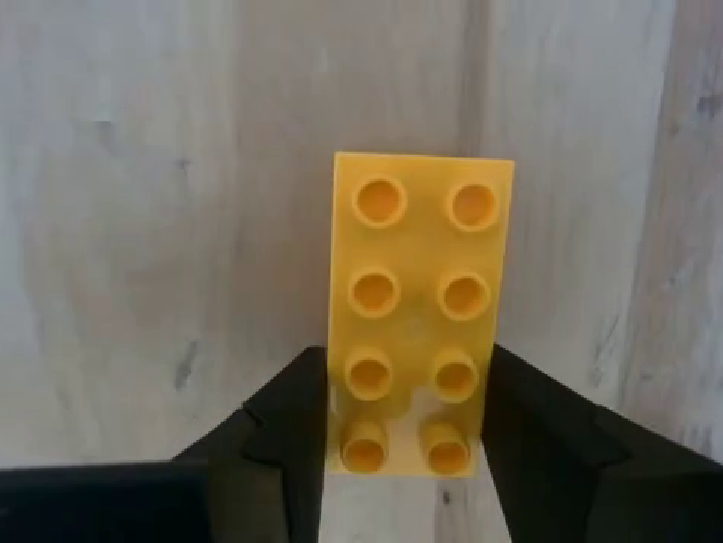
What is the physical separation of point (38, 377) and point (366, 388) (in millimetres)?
78

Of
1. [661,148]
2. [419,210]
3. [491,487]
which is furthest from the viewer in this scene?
[491,487]

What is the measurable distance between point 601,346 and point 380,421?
65 mm

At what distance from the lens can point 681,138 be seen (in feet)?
0.363

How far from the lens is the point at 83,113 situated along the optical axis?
3.78 inches

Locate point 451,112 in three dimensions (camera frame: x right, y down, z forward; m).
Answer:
(0.019, -0.034, 0.104)

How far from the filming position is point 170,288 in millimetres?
107

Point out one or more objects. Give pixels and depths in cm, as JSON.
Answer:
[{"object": "yellow brick", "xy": [416, 332], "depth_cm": 8.9}]

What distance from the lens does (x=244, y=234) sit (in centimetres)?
10.6

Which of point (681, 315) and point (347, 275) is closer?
point (347, 275)

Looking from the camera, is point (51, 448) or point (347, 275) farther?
point (51, 448)

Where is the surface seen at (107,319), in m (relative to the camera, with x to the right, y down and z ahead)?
(-0.057, 0.011, 0.108)

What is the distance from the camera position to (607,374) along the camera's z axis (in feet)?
0.412

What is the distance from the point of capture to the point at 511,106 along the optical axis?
0.343 feet

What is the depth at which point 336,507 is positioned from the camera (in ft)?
0.420

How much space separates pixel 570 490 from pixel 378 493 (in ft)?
0.245

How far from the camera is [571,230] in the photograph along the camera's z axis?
4.48 inches

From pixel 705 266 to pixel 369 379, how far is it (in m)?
0.091
